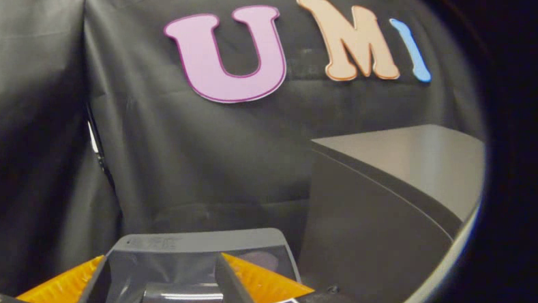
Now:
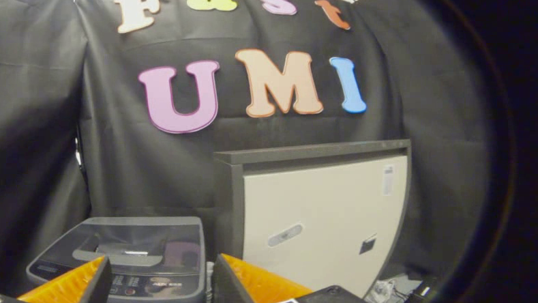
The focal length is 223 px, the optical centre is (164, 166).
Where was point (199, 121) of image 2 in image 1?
[262, 85]
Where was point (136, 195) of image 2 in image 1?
[180, 189]
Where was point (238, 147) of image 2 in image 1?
[317, 121]
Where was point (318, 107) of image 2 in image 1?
[395, 72]
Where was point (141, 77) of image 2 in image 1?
[169, 30]
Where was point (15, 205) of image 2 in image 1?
[17, 237]
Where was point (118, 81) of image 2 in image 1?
[136, 39]
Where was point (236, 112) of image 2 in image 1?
[309, 74]
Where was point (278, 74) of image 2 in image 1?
[350, 28]
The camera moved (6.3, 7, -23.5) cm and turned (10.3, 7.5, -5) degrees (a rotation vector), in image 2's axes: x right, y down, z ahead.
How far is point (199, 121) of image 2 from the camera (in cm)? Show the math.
Same point in image 1: (262, 85)
Lens distortion: too large to triangulate
Estimated depth ≈ 77.3 cm
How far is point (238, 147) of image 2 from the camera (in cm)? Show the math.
Same point in image 1: (317, 121)
Lens distortion: too large to triangulate
Estimated depth ≈ 75.9 cm
